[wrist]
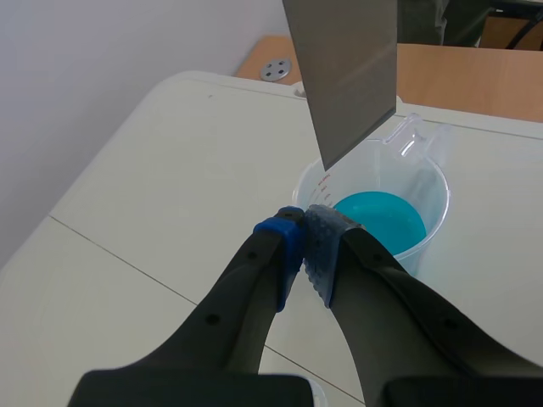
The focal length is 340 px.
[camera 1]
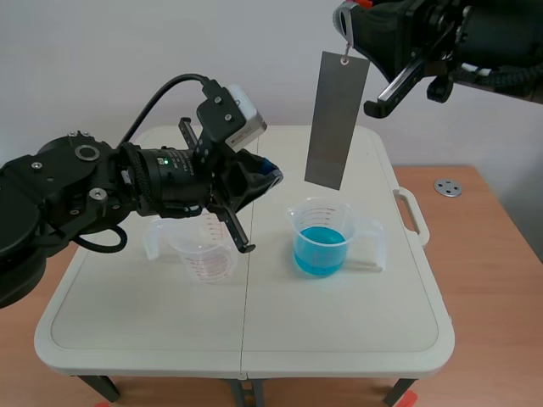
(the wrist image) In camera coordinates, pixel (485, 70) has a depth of 25 inches.
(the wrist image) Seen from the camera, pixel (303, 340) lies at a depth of 10 inches.
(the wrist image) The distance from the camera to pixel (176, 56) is 27 inches.
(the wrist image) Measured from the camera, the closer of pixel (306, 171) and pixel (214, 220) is pixel (306, 171).
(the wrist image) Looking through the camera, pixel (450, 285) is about 10 inches away.
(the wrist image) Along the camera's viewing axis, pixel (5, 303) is 15 inches out.
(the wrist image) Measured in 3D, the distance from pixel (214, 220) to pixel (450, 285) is 9 inches.
